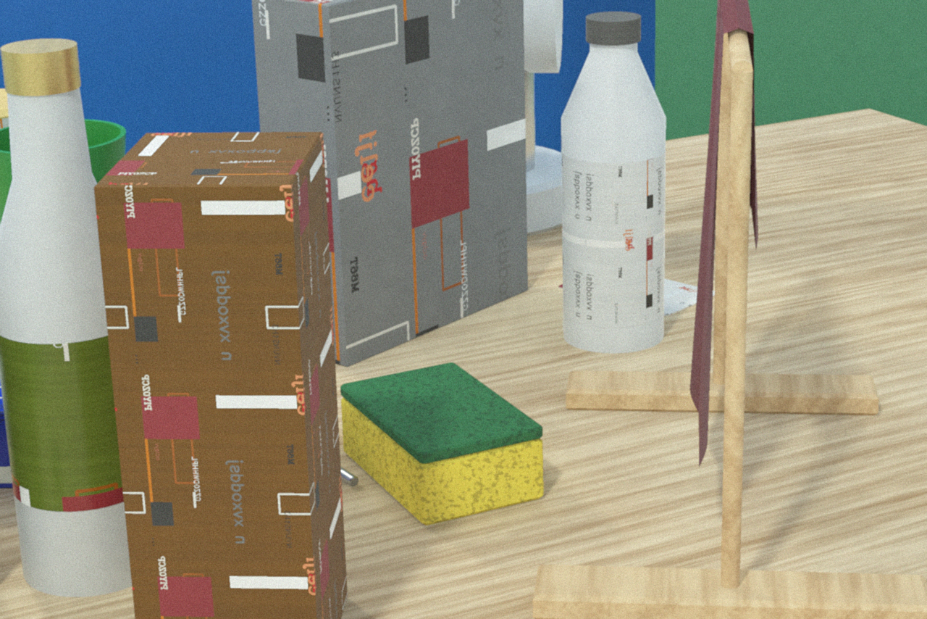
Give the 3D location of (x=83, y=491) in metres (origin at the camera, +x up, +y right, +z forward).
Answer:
(-0.076, -0.159, 0.776)

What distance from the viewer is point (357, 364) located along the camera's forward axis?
104.3 centimetres

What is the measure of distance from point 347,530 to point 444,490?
0.048 meters

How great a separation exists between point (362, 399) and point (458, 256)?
21.9 centimetres

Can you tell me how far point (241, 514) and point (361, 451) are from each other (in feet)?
0.703

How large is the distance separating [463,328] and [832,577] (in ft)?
1.234

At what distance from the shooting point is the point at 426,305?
3.550 ft

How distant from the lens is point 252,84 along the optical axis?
1.714 metres

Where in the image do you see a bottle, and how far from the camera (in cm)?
(57, 336), 75.3 cm

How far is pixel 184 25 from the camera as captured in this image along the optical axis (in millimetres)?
1669

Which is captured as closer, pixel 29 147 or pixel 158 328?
pixel 158 328

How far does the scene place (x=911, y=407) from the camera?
96.4 cm

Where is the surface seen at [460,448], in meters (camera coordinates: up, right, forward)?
(-0.063, -0.001, 0.842)

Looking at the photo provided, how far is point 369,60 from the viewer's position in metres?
1.004

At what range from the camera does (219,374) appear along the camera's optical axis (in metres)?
0.673

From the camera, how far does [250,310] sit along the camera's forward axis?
2.178ft

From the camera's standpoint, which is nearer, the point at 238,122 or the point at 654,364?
the point at 654,364

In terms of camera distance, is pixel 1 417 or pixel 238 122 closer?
pixel 1 417
